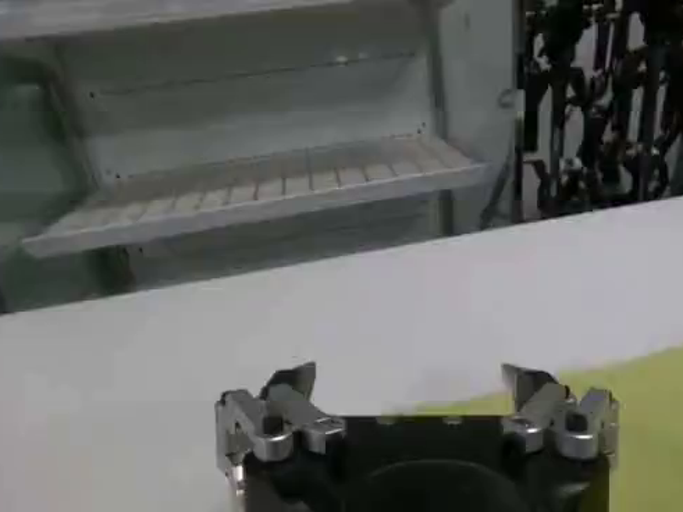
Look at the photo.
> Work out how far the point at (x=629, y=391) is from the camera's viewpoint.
about 0.255m
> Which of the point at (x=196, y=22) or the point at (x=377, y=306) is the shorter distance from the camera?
the point at (x=377, y=306)
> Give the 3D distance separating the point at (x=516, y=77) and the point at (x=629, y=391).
about 0.655m
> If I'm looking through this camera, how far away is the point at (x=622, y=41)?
about 0.986m
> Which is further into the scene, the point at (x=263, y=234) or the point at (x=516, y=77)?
the point at (x=263, y=234)
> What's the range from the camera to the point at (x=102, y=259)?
about 1.240m
